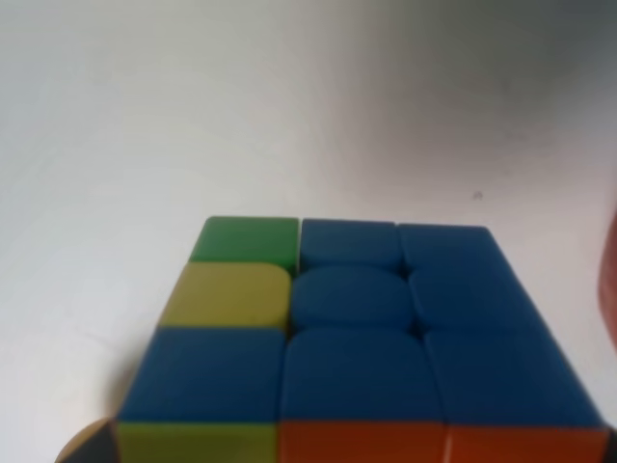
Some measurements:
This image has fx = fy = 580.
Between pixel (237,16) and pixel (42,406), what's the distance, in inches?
The actual distance between pixel (237,16) and pixel (42,406) is close to 6.2 inches.
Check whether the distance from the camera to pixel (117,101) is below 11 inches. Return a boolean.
True
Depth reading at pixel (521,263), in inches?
The estimated depth of pixel (521,263) from the camera is 6.9 inches.
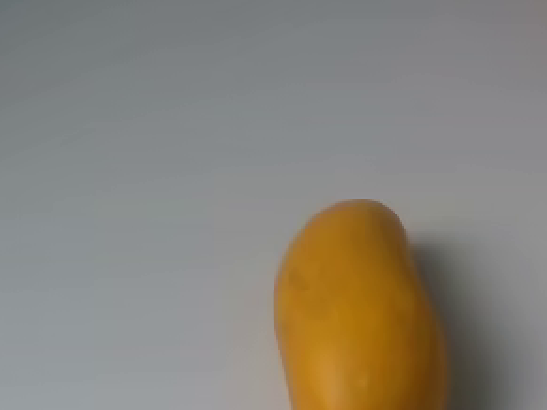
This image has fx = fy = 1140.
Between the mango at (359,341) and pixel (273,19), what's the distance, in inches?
The actual distance between the mango at (359,341) and pixel (273,19) is close to 10.4 inches.
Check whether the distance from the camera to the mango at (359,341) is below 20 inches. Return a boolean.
True
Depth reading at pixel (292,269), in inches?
The estimated depth of pixel (292,269) from the camera is 17.1 inches.
